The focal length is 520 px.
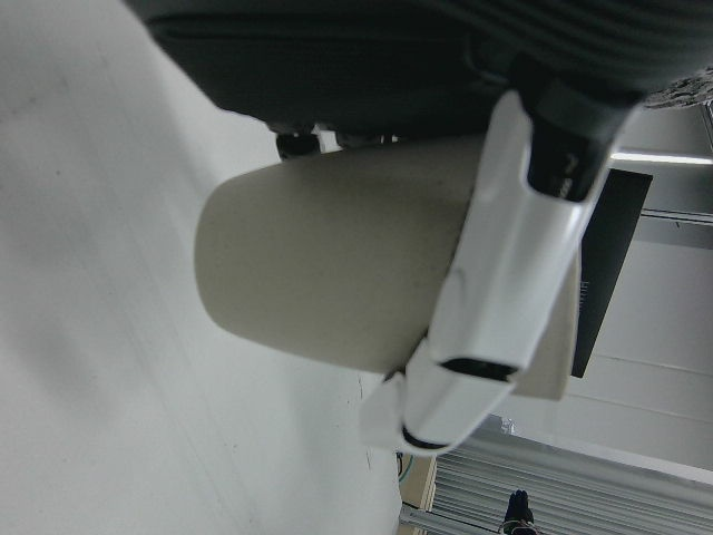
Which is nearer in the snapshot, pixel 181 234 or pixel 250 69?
pixel 250 69

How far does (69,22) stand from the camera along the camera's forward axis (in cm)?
21.5

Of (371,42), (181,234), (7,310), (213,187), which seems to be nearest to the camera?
(371,42)

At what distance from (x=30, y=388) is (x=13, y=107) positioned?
0.118 m

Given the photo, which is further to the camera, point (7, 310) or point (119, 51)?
point (119, 51)

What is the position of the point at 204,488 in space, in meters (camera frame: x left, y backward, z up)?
(0.113, -0.375, -0.163)

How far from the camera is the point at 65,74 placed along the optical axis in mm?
216

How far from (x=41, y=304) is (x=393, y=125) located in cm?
19.2

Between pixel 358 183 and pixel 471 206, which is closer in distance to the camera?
pixel 471 206

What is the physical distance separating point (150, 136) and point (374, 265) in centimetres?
20.2

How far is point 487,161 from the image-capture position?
83 mm

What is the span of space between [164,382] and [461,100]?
0.919 feet

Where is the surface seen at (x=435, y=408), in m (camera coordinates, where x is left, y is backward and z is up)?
(-0.015, -0.102, -0.028)

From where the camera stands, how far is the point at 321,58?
0.270 feet

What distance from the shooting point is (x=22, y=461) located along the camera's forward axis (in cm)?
22.6

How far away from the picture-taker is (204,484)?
1.226ft

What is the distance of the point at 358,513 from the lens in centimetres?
82.7

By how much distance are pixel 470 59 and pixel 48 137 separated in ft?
0.660

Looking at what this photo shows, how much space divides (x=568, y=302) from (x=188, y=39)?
0.088m

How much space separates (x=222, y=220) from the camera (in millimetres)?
140

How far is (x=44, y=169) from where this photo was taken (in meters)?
0.214

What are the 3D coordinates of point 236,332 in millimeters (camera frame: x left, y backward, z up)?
(36, -150, -20)

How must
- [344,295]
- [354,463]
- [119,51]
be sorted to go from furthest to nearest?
[354,463]
[119,51]
[344,295]
